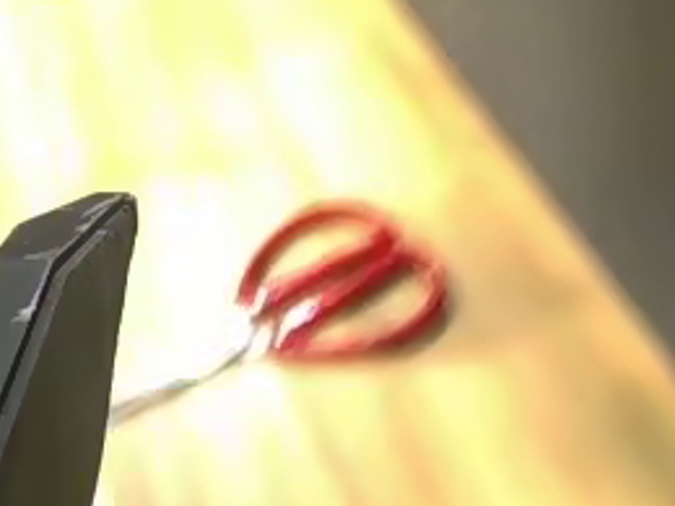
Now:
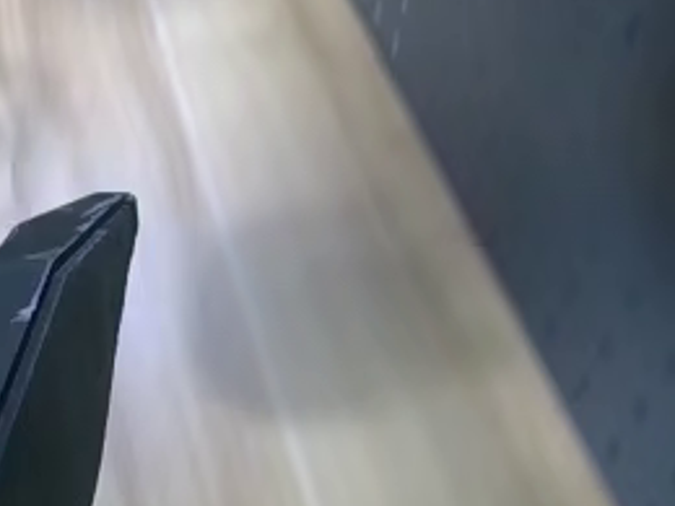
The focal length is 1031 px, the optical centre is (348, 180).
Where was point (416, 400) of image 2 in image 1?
[532, 339]
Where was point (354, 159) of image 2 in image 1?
[451, 162]
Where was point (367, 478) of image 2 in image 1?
[503, 400]
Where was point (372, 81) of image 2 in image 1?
[455, 98]
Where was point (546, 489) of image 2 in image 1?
[647, 393]
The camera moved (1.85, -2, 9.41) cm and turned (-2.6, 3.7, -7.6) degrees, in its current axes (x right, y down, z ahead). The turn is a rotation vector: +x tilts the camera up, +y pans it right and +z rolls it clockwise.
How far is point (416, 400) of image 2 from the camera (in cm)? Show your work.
Same point in image 1: (532, 339)
Lens distortion: small
With the camera's turn undone = (532, 339) rotated by (2.6, -3.7, 7.6) degrees = (444, 309)
Disparity in y = 309 - 400 = -91 px
Pixels from centre = 309 - 180 = 129 px
Depth = (focal length * move down - pixels from centre * move ahead) / disparity = (1031 * (-2) - 129 * 9.41) / (-91) = (-2062 - 1213.89) / (-91) = -3275.89 / (-91) = 36.0 cm
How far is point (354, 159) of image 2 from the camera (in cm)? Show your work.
Same point in image 1: (451, 162)
Lens distortion: small
With the camera's turn undone = (451, 162) rotated by (2.6, -3.7, 7.6) degrees = (389, 125)
Disparity in x = 389 - 354 = 35 px
Pixels from centre = 389 - 348 = 41 px
Depth = (focal length * move right - pixels from centre * move ahead) / disparity = (1031 * 1.85 - 41 * 9.41) / 35 = (1907.35 - 385.81) / 35 = 1521.54 / 35 = 43.5 cm
